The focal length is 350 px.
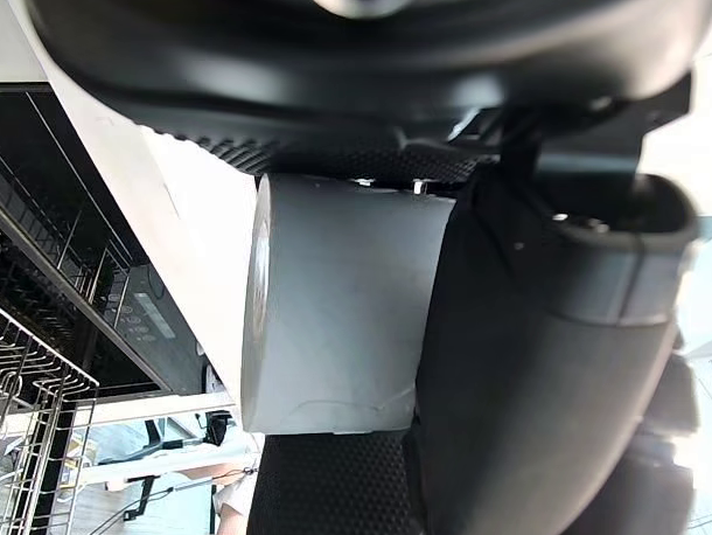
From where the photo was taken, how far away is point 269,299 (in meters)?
0.069

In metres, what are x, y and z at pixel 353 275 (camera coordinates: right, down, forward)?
(0.000, 0.002, 0.072)

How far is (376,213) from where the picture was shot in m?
0.074

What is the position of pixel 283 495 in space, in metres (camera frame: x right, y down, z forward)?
(-0.015, 0.046, 0.069)

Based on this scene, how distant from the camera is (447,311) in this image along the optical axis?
0.198ft

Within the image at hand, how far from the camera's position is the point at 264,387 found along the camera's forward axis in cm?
7.0

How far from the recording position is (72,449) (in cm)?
55.1

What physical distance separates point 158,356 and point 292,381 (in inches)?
21.64

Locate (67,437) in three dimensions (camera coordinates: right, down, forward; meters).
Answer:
(-0.453, 0.267, 0.551)

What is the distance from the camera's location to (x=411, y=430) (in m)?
0.072

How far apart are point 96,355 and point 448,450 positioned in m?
0.610

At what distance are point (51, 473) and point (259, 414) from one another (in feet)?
2.220

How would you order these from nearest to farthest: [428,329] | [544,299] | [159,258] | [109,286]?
1. [544,299]
2. [428,329]
3. [159,258]
4. [109,286]

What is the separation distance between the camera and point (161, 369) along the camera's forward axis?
0.558 metres

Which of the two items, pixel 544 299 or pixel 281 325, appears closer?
pixel 544 299

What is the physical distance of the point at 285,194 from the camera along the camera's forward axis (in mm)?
71

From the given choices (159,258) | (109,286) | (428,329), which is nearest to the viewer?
(428,329)

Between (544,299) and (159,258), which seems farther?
(159,258)

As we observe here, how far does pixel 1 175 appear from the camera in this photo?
274mm

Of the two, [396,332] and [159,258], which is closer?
[396,332]

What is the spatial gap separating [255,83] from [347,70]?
0.012 metres

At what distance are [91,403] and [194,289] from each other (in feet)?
1.411

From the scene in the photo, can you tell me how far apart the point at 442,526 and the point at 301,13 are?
78mm
